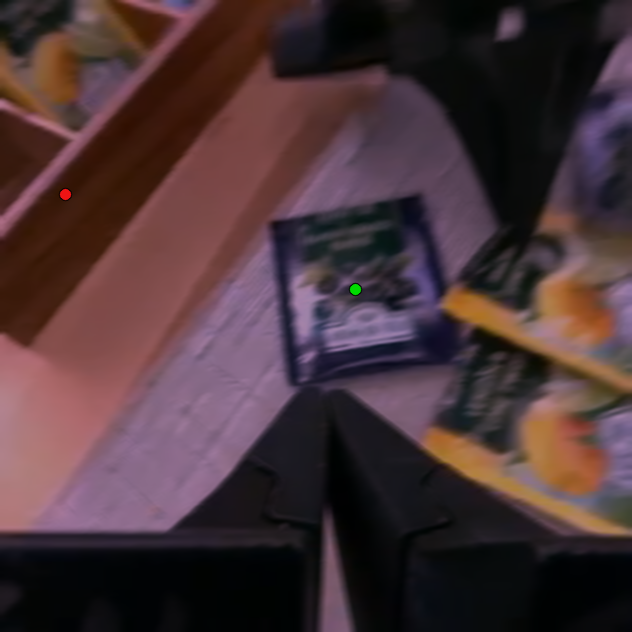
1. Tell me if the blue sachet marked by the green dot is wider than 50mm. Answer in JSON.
{"result": true}
